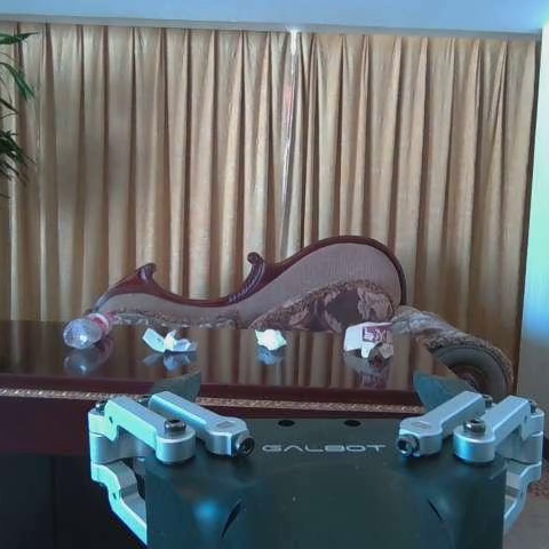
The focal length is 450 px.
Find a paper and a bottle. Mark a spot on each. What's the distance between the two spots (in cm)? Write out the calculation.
Paper: at (272, 340), depth ≈ 100.5 cm
Bottle: at (87, 331), depth ≈ 95.6 cm
Offset across the image ≈ 39.7 cm
Depth offset = 100.5 − 95.6 = 4.9 cm
Straight-line distance = √(offset across the image² + depth offset²) = √(39.7² + 4.9²) = 40.0 cm
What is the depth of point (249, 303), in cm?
237.5
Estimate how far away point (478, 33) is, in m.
2.818
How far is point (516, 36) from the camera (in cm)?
283.8
